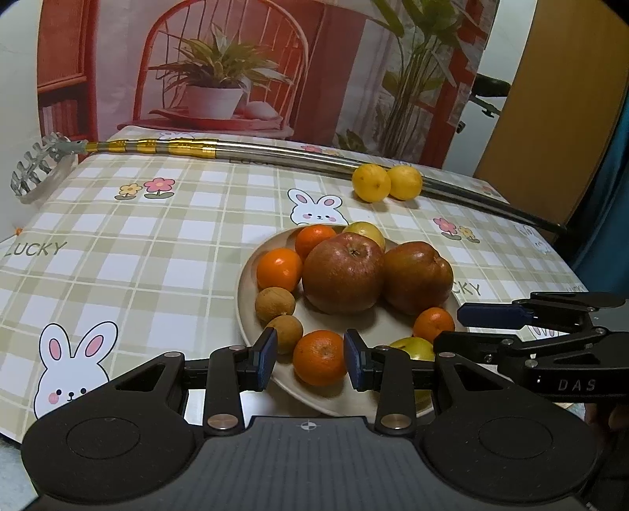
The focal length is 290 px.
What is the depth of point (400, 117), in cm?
73.4
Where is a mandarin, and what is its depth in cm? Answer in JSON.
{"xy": [319, 357], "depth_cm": 16.0}
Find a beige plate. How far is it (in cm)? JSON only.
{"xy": [247, 298], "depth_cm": 20.2}
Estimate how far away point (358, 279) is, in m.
0.20
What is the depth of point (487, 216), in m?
0.49
